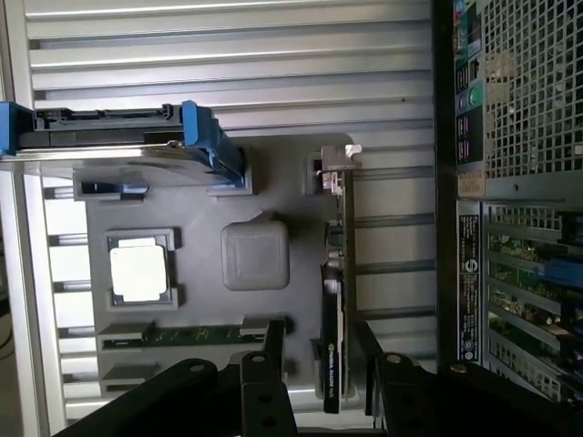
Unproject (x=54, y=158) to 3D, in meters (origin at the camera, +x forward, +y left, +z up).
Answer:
(0.140, 0.094, 0.025)

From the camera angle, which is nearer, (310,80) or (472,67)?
(472,67)

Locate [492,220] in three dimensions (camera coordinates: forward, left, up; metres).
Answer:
(0.270, -0.153, 0.001)

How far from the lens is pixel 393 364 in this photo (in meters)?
0.10

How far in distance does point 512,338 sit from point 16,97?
0.42 metres

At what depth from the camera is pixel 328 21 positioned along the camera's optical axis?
28.8 cm

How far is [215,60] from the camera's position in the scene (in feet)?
0.96

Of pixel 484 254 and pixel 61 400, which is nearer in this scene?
pixel 484 254

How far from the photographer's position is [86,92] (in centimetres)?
29.3

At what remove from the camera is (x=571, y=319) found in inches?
6.61

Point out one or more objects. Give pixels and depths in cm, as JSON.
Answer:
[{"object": "gpu", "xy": [332, 301], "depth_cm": 22.0}, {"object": "memory stick", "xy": [192, 336], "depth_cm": 27.8}, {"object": "square silver CPU chip", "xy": [139, 271], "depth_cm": 27.6}]

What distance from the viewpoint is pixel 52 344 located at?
0.30 metres

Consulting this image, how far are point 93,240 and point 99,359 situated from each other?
98mm

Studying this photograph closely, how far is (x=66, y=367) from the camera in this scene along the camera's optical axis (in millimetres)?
305

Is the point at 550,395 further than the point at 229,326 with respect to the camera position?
No

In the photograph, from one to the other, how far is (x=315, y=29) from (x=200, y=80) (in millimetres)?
102

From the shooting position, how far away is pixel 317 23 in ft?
0.94

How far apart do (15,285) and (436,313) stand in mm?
351
